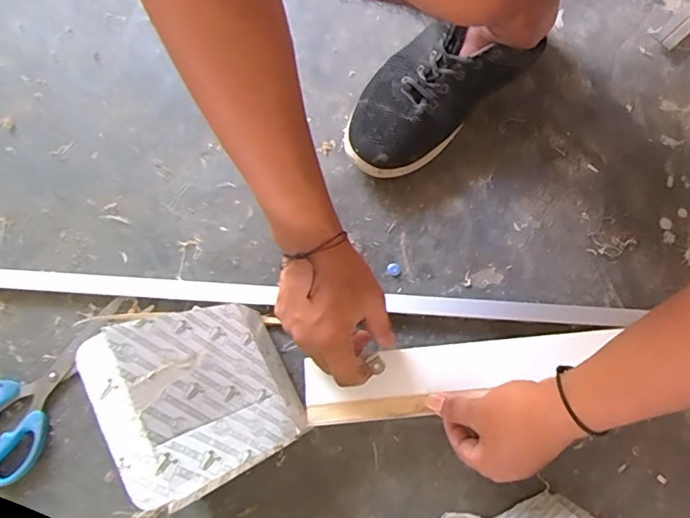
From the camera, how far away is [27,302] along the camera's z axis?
0.537 m

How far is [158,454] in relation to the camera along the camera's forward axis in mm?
330

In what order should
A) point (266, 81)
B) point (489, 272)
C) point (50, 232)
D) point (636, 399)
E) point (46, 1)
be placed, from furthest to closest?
1. point (46, 1)
2. point (50, 232)
3. point (489, 272)
4. point (266, 81)
5. point (636, 399)

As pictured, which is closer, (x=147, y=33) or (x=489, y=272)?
(x=489, y=272)

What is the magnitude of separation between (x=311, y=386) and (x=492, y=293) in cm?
19.8

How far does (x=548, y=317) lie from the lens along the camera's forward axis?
0.474 meters

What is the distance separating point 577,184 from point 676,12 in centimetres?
25.0

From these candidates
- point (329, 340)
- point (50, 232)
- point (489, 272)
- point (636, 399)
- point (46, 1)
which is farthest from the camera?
point (46, 1)

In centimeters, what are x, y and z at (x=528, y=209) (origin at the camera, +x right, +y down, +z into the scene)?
(19.4, -5.2, 51.5)

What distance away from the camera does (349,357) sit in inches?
15.60

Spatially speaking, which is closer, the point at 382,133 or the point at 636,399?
the point at 636,399

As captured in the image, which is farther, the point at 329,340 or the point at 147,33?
the point at 147,33

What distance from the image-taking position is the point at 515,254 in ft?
1.653

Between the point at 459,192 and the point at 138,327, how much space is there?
1.079 feet

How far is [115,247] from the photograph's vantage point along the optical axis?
551mm

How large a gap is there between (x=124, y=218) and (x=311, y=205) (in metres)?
0.268

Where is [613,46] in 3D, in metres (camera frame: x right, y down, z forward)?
(0.307, -0.243, 0.550)

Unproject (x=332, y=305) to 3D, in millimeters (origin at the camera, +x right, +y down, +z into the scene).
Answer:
(-9, 36, 391)

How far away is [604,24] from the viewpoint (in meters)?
0.555

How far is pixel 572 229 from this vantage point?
505 millimetres

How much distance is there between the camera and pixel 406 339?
1.625 feet

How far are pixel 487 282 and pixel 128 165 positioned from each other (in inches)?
15.80

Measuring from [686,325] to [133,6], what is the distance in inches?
25.18
